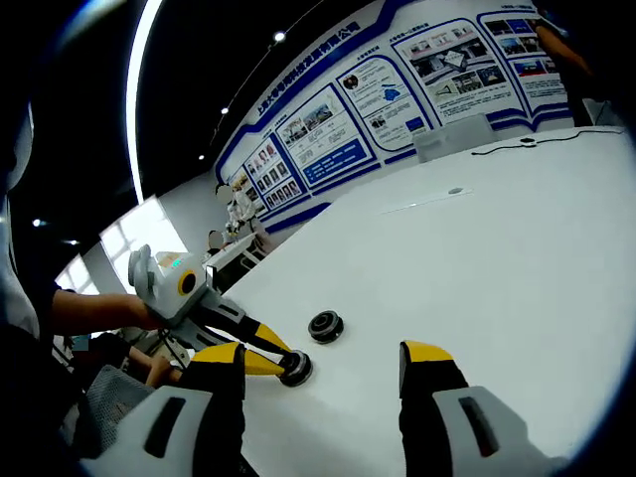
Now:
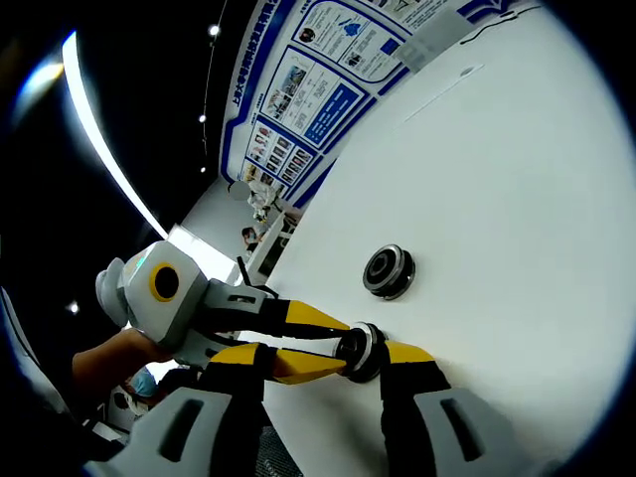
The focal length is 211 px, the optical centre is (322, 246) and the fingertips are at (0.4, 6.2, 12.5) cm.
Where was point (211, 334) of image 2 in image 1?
[202, 325]
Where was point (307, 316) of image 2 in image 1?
[268, 336]
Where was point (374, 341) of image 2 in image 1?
[303, 364]
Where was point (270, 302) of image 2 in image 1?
[247, 319]
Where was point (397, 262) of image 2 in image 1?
[332, 323]
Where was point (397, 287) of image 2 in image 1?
[327, 337]
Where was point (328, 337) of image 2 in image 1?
[276, 352]
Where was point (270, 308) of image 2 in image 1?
[246, 322]
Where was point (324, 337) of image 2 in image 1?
[274, 352]
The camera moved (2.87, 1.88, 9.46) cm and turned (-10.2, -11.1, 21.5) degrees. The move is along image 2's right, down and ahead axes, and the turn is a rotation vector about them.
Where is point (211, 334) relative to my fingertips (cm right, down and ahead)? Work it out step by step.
In image 1: (202, 325)
Lens distortion: noticeable, but triangulation still works here
With the camera's turn undone = (202, 325) rotated by (10.2, 11.1, -21.5) degrees = (281, 307)
Parallax in x = 281 - 211 = 70 px
Pixels from centre = 281 - 322 = -41 px
Depth = (focal length × move right - pixels from centre × move ahead) / parallax = (211 × 2.87 - (-41) × 9.46) / 70 = (605.57 - (-387.86)) / 70 = 993.43 / 70 = 14.2 cm
Right of the camera ≈ -8.9 cm
Down from the camera ≈ 7.1 cm
From the fingertips = (right, down, depth) - fingertips = (-8.9, 7.1, 14.2) - (0.4, 6.2, 12.5) = (-9.3, 0.9, 1.7) cm
Between the fingers? no
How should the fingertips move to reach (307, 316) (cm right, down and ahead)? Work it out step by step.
In image 1: (268, 336)
Lens distortion: small
With the camera's turn undone = (268, 336) rotated by (10.2, 11.1, -21.5) degrees = (338, 299)
Parallax in x = 338 - 307 = 31 px
Pixels from centre = 338 - 322 = 16 px
Depth = (focal length × move right - pixels from centre × move ahead) / parallax = (211 × 2.87 - 16 × 9.46) / 31 = (605.57 - 151.36) / 31 = 454.21 / 31 = 14.7 cm
Right of the camera ≈ -1.1 cm
Down from the camera ≈ 5.1 cm
From the fingertips = (right, down, depth) - fingertips = (-1.1, 5.1, 14.7) - (0.4, 6.2, 12.5) = (-1.5, -1.1, 2.2) cm
Between the fingers? no
